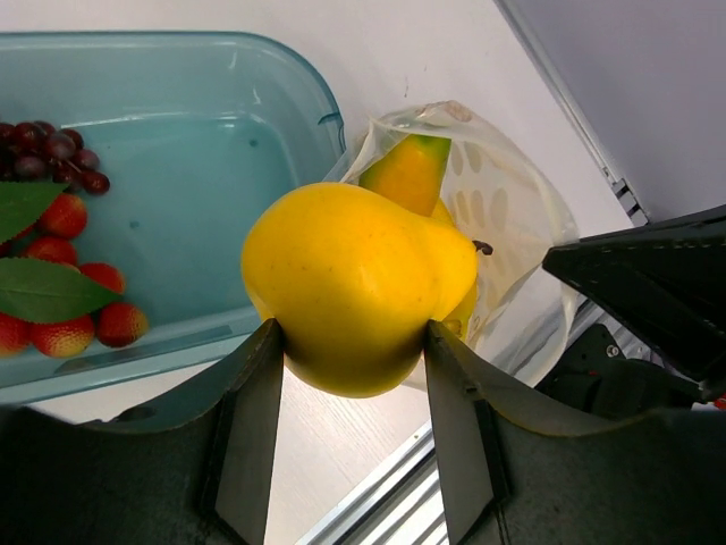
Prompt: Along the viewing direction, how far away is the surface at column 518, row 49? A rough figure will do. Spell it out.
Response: Fifty-four centimetres.

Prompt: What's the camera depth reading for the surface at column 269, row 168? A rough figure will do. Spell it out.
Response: Forty-three centimetres.

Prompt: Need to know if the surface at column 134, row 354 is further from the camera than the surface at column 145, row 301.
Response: Nope.

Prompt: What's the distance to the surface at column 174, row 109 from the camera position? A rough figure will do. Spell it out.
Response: Forty-one centimetres.

